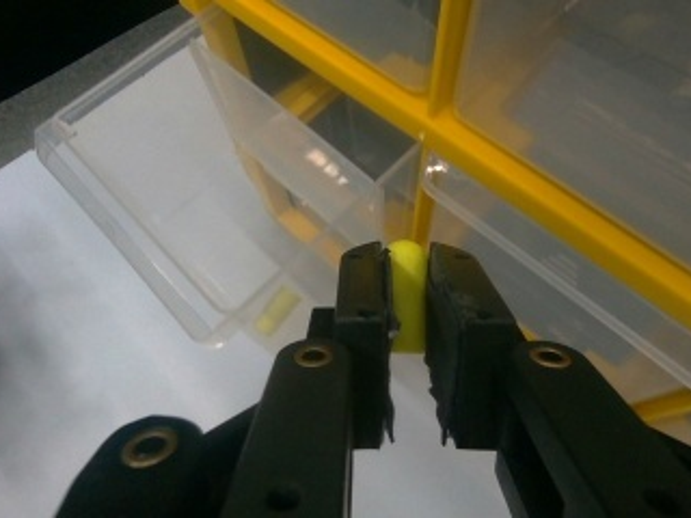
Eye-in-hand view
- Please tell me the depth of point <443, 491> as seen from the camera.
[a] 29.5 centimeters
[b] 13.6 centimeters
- a
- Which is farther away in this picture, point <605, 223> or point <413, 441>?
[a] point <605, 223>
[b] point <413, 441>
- b
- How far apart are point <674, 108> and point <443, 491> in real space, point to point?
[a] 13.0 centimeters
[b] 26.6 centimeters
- b
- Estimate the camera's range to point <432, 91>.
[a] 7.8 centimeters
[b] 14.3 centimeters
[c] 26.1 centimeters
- b
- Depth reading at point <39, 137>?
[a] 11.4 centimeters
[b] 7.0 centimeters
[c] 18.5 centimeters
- c
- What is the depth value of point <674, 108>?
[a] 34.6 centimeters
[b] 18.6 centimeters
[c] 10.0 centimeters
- c
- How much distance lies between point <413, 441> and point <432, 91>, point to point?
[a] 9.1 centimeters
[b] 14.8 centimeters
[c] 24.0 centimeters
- c
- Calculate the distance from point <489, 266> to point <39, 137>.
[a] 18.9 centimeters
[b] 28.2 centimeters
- a
